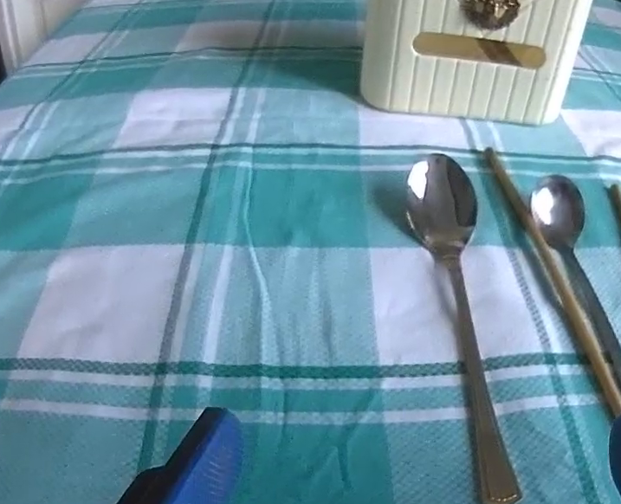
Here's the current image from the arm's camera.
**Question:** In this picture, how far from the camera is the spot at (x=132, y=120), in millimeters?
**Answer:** It's 385mm away.

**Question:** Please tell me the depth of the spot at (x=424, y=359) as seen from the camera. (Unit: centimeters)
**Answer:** Roughly 23.1cm from the viewpoint.

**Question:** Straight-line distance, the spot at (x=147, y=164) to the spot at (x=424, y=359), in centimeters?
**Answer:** approx 22.1cm

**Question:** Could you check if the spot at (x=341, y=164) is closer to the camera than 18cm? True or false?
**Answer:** false

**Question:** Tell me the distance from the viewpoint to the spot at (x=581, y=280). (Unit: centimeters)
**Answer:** 26.2cm or so.

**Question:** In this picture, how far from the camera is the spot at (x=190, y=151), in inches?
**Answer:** The camera is 13.9in from the spot at (x=190, y=151).

